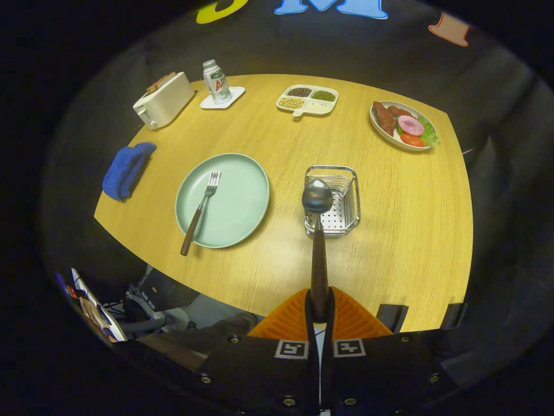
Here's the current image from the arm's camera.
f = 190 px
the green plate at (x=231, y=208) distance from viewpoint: 383 millimeters
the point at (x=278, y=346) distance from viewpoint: 60 millimeters
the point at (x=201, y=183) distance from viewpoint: 415 millimeters
